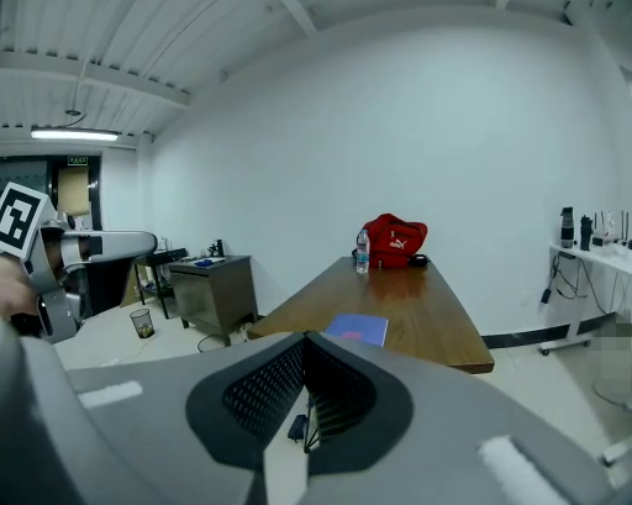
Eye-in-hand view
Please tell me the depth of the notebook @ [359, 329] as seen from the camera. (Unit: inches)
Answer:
Estimated at 18.0 inches.
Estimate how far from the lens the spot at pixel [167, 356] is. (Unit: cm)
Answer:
Somewhere near 127.0 centimetres.
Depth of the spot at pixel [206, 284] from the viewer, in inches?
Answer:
Looks like 53.3 inches.
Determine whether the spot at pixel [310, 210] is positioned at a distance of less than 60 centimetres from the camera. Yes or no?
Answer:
No.
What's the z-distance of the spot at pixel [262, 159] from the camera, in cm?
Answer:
144.4 centimetres.
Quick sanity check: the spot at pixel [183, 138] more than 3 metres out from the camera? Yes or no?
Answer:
No.
